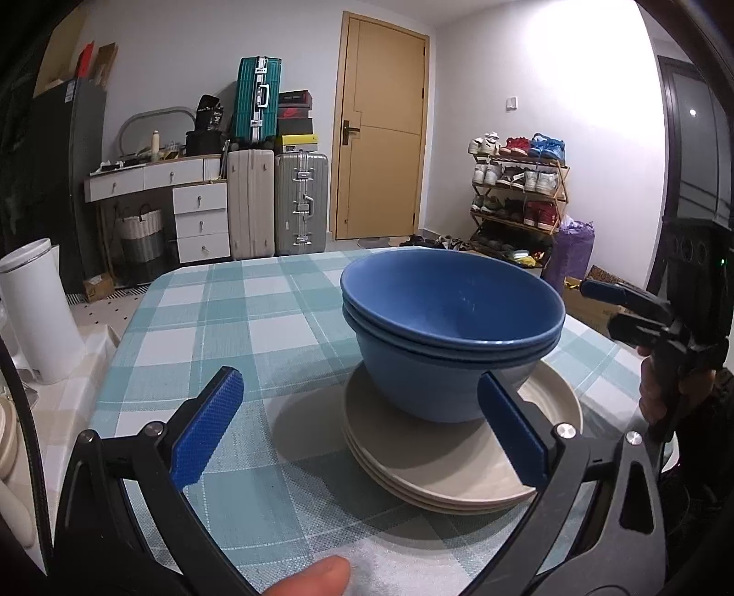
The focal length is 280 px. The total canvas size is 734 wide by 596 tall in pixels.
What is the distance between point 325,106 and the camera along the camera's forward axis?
1.989 meters

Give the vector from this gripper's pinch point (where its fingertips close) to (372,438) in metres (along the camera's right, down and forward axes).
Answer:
(0.009, 0.073, 0.044)

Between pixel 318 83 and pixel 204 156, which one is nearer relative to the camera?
pixel 204 156

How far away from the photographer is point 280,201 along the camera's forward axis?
1682 millimetres

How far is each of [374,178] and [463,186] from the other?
81.8cm

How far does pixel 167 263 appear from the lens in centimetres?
158.5

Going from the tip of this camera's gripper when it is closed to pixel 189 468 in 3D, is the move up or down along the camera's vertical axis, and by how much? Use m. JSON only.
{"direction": "down", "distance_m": 0.020}

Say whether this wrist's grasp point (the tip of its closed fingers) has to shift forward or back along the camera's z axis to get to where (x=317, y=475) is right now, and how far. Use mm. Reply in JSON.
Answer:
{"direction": "forward", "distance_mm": 35}

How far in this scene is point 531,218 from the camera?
1458 mm

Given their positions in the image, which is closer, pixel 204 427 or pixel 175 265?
pixel 204 427

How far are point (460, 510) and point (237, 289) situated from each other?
1.446ft

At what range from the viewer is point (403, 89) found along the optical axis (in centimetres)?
218.3

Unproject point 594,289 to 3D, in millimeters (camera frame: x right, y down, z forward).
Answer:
(236, 5, 208)

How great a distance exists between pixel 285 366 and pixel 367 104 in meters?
2.510

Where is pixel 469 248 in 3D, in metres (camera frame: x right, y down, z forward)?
(0.849, -0.284, 2.037)

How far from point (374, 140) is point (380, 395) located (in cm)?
251.3

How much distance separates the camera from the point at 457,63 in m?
1.916

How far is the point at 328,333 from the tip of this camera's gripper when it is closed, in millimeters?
220

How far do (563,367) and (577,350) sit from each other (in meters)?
0.067

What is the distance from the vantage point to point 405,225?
281.4 centimetres

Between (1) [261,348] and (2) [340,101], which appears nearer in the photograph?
(1) [261,348]

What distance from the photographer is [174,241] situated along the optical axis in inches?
61.32

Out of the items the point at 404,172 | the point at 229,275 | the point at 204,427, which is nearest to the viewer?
the point at 204,427

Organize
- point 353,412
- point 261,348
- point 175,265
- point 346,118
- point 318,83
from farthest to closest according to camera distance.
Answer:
point 346,118, point 318,83, point 175,265, point 261,348, point 353,412

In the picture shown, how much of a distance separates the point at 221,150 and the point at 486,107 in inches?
80.77

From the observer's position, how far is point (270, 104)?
144.8cm

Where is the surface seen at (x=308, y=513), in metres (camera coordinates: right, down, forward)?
(-0.033, 0.149, 0.135)
